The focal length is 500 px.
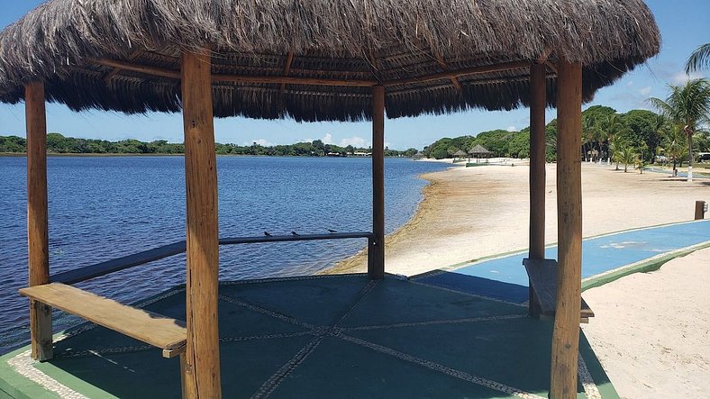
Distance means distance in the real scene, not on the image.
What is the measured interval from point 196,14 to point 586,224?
1400 centimetres

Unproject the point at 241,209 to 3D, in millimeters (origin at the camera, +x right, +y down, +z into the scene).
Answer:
(-5953, 522, 26203)

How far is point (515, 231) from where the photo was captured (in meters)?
13.6

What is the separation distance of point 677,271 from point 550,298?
16.7 feet

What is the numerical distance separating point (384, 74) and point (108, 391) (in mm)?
4011

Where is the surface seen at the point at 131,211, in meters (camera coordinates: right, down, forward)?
(-11.11, 0.58, 24.80)

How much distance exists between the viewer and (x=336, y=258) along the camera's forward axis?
1174 cm

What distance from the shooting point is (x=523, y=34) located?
251cm

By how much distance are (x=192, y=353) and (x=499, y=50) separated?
7.44 ft

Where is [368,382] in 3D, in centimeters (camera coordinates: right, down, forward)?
(10, 125, 339)

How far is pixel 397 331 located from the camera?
14.2ft

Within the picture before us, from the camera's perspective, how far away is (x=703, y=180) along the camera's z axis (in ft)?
93.9

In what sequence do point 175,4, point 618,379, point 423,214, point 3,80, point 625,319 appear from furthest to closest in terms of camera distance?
point 423,214, point 625,319, point 618,379, point 3,80, point 175,4

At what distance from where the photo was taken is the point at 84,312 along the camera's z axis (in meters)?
3.16

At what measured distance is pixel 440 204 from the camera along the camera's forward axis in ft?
77.9

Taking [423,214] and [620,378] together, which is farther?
[423,214]

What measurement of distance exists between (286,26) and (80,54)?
1029mm

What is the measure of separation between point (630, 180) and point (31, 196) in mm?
34867

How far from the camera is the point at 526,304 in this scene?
518 cm

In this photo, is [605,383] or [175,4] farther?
[605,383]

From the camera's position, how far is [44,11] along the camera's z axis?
2.63m

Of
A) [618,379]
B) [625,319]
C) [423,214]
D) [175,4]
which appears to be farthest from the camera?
[423,214]
